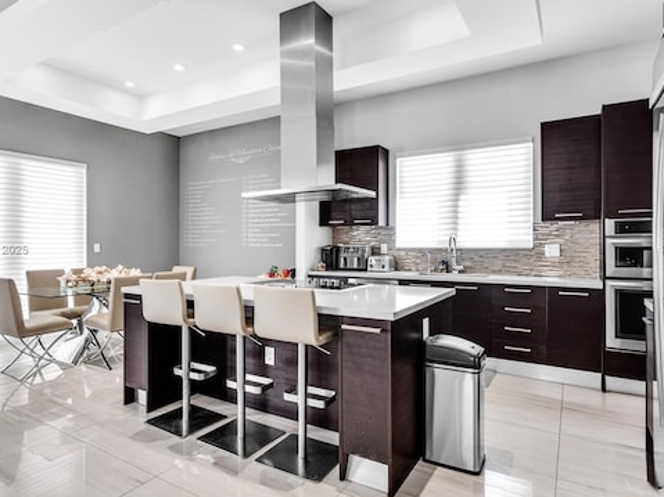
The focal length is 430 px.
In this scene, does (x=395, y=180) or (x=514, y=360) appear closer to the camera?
(x=514, y=360)

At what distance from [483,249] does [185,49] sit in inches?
151

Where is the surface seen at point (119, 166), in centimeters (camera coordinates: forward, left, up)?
(624, 324, 125)

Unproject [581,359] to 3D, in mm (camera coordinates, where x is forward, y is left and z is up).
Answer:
(3981, -2178, -978)

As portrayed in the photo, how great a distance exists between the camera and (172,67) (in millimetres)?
4782

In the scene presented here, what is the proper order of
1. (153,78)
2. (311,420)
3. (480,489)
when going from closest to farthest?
(480,489), (311,420), (153,78)

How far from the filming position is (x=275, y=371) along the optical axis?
302 centimetres

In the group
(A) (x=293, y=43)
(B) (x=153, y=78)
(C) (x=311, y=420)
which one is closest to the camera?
(C) (x=311, y=420)

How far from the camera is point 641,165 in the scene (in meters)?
3.76

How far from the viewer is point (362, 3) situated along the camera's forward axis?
3.57 metres

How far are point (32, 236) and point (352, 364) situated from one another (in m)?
4.98

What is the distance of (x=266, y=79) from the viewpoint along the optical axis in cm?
464

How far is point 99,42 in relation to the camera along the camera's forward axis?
13.5 ft

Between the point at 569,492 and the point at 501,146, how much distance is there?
343 centimetres

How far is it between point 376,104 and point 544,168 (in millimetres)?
2140

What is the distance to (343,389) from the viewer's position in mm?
2292

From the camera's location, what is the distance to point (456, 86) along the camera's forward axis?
5019 mm

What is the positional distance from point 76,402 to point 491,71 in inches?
202

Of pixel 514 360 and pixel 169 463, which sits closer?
pixel 169 463

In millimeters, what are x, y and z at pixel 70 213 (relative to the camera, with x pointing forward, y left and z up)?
(5598, 3627, 480)

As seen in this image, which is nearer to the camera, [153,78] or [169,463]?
[169,463]

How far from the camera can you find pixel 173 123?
6.07 m

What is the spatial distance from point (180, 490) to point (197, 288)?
111 cm
